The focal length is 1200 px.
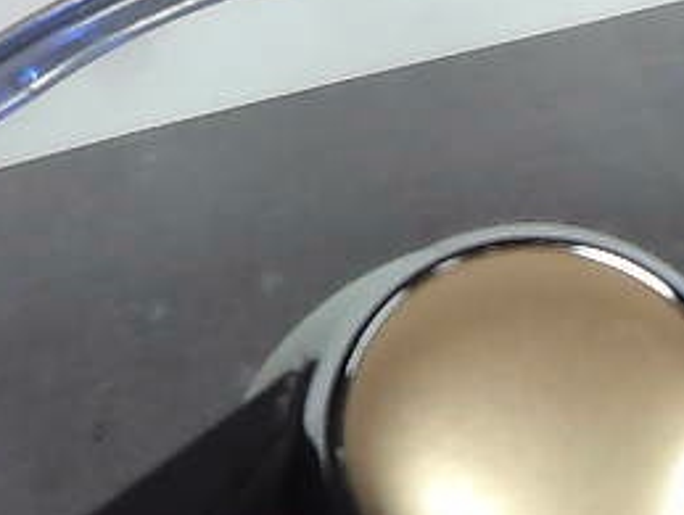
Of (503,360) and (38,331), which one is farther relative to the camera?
(38,331)

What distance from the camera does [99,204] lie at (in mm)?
819

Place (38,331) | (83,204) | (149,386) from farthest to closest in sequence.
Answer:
(83,204), (38,331), (149,386)

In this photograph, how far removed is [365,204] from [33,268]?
0.207 meters

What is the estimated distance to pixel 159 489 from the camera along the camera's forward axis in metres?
0.106

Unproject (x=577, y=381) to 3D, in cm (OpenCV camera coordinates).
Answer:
(2.1, 1.1, 10.9)

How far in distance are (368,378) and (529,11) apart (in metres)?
0.766

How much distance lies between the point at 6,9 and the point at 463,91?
298 mm

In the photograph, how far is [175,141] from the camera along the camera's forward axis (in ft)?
2.811

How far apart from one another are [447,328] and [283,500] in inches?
0.87

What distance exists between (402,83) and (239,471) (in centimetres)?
75.5

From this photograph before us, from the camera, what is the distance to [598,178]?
720 millimetres

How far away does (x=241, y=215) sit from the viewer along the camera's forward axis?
0.776m

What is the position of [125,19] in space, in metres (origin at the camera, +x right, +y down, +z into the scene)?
(-0.035, -0.039, 0.200)

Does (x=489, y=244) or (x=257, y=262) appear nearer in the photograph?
(x=489, y=244)

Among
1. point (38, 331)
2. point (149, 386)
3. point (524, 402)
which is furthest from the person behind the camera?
point (38, 331)

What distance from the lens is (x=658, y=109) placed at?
0.753 m

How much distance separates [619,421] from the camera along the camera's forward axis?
10.6 cm

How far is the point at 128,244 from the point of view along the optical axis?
0.782 metres

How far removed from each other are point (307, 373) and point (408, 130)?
0.686 meters

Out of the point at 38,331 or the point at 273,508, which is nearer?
the point at 273,508

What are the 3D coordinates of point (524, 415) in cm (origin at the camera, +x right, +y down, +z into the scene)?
(1.6, 1.4, 10.8)

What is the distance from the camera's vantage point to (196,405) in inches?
25.95
